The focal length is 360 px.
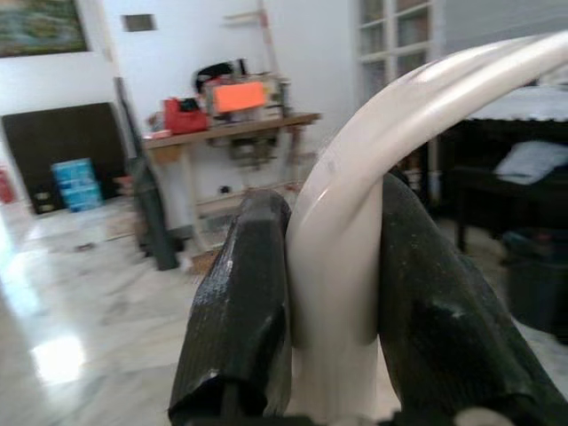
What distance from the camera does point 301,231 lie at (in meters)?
0.067

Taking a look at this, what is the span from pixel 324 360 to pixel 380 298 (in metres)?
0.019

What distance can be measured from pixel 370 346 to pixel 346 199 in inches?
1.50

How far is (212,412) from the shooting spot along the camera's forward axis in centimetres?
8.3

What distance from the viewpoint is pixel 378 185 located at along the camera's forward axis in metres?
0.064

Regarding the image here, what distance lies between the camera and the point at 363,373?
0.083 meters

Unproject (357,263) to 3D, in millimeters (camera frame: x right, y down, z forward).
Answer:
(13, 11, 66)

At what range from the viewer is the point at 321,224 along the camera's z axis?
0.064 metres

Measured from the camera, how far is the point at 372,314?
75mm

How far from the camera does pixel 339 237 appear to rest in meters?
0.064

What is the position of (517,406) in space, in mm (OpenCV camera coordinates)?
(48, 41, 73)

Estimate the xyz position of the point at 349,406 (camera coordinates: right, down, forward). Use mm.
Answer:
(15, 47, 84)

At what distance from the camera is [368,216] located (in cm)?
6.5

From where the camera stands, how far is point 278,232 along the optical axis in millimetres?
75
